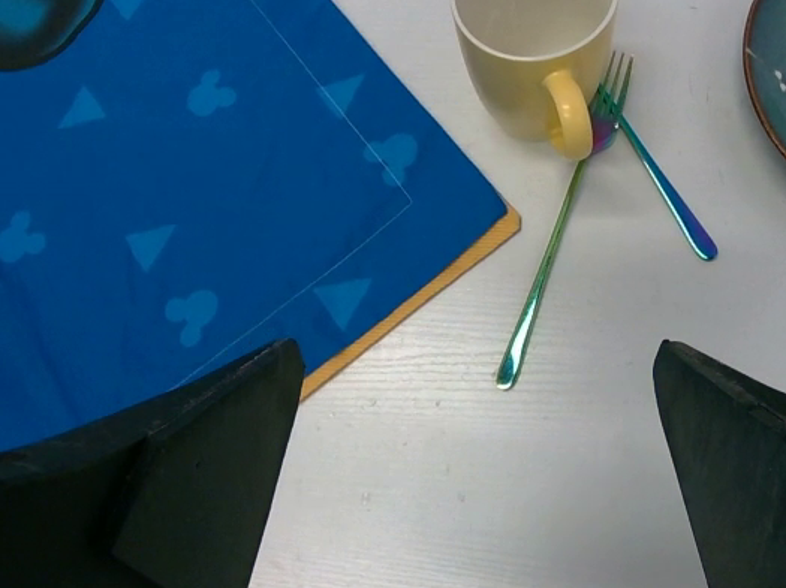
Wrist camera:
Input: Should the end effector go left or right so it's aligned with the cream mug located at 532,26? Answer in JSON.
Output: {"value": "right"}
Input: Compared with the jaws, is the iridescent fork located at 683,210 on the left or the right? Answer in JSON.
Output: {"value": "right"}
Input: What forward distance along the tool axis separates the fingertips from the cream mug located at 532,26? Report lengths in inches. Answer in JSON.
Output: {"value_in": 9.3}
Input: Distance the end effector must still advance to draw even with the iridescent fork located at 683,210? Report lengths in inches. Answer in JSON.
Output: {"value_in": 6.7}
